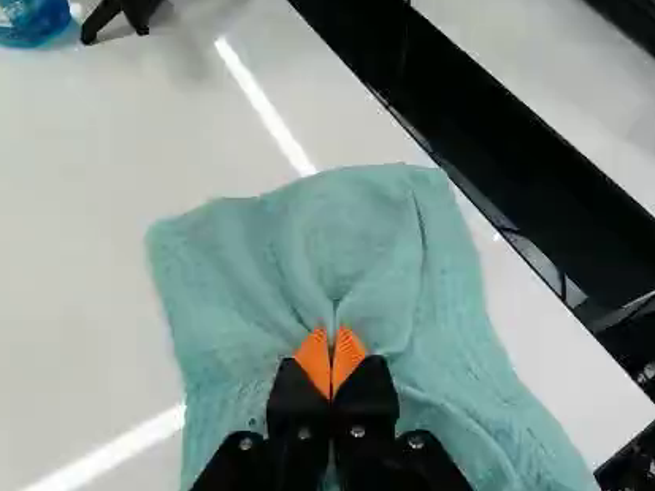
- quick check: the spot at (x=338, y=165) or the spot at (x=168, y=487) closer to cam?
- The spot at (x=168, y=487) is closer.
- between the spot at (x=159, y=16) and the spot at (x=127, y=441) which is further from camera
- The spot at (x=159, y=16), by depth.
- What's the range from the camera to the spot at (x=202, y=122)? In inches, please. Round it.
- 11 inches, roughly.
